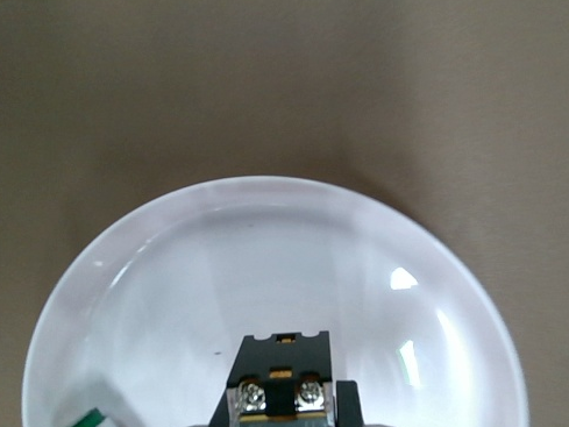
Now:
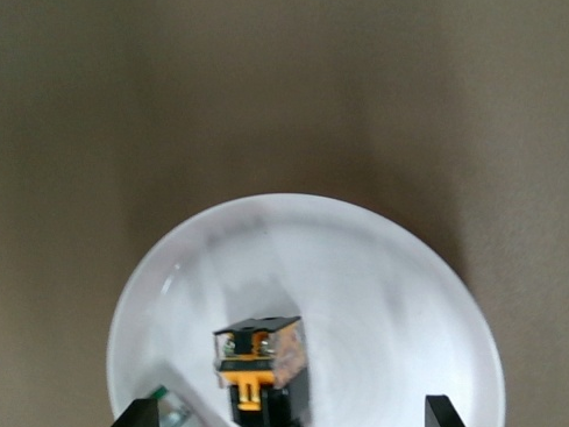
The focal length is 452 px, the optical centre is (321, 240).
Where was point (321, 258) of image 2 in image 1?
[321, 263]
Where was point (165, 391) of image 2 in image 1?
[100, 417]
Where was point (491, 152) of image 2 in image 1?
[534, 158]
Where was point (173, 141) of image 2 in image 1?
[145, 96]
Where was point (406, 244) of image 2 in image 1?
[431, 255]
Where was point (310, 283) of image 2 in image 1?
[302, 292]
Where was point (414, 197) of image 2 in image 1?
[440, 200]
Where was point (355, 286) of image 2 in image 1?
[358, 300]
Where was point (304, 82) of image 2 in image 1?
[323, 44]
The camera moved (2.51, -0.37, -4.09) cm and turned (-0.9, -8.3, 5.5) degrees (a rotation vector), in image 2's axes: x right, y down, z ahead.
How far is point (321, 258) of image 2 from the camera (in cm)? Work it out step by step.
Match in image 1: (321, 263)
Lens distortion: small
Without the rotation = (321, 263) rotated by (0.9, 8.3, -5.5) degrees = (389, 253)
Shift in x = 389 - 321 = 68 px
Pixels from centre = 389 - 321 = 68 px
Depth = (focal length · move right - pixels from centre · move ahead) / shift = (452 · 2.51 - 68 · (-4.09)) / 68 = (1134.52 - (-278.12)) / 68 = 1412.64 / 68 = 20.8 cm
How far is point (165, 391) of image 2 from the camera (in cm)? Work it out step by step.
Match in image 1: (100, 417)
Lens distortion: small
Without the rotation = (100, 417) rotated by (0.9, 8.3, -5.5) degrees = (193, 416)
Shift in x = 193 - 165 = 28 px
Pixels from centre = 193 - 321 = -128 px
Depth = (focal length · move right - pixels from centre · move ahead) / shift = (452 · 2.51 - (-128) · (-4.09)) / 28 = (1134.52 - 523.52) / 28 = 611 / 28 = 21.8 cm
